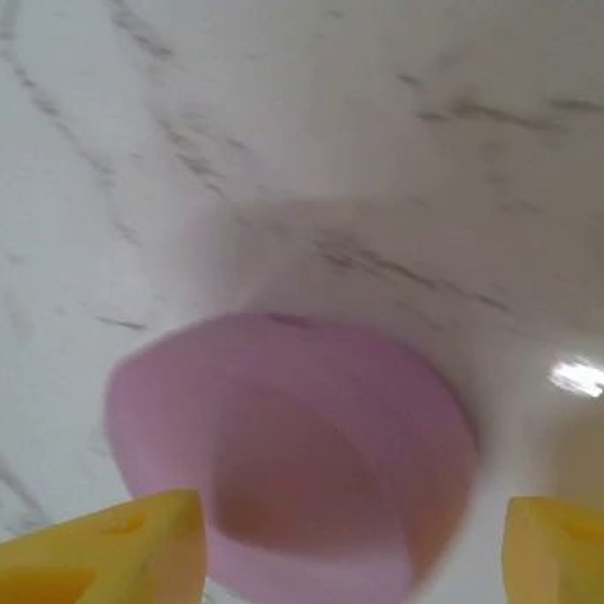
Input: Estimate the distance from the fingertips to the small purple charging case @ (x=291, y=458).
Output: The gap is 15 mm.
